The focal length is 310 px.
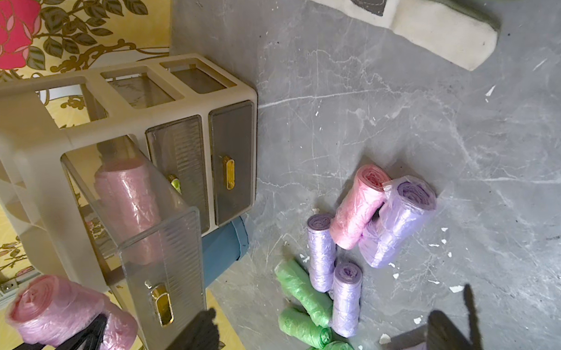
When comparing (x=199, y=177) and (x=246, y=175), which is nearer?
(x=199, y=177)

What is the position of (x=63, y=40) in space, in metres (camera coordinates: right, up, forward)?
(-0.340, 0.201, 0.519)

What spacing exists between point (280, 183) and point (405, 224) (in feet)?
0.742

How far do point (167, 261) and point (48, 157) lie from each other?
13.8 cm

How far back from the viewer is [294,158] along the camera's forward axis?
424 millimetres

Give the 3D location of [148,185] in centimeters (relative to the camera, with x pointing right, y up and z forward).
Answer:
(-12.2, -0.8, 31.1)

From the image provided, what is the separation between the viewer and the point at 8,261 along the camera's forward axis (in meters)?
0.804

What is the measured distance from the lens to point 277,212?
505mm

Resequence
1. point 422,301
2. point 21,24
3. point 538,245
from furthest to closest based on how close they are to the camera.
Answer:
1. point 21,24
2. point 422,301
3. point 538,245

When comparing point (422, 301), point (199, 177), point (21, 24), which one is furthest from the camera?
point (21, 24)

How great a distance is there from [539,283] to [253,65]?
37.6 cm

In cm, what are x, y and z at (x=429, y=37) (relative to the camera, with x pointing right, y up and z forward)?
(11.7, 10.0, 22.6)

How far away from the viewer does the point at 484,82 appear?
216mm

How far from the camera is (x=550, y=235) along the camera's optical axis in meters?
0.220

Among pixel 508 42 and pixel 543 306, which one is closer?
pixel 508 42

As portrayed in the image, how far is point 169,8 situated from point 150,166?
377 mm

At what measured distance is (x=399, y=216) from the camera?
27.7 centimetres

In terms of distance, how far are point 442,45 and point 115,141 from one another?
1.035 feet

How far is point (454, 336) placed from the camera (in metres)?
0.078

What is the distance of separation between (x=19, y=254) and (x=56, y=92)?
1.861ft

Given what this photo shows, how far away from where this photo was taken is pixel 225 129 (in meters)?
0.417

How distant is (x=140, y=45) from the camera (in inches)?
23.47

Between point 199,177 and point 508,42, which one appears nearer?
point 508,42
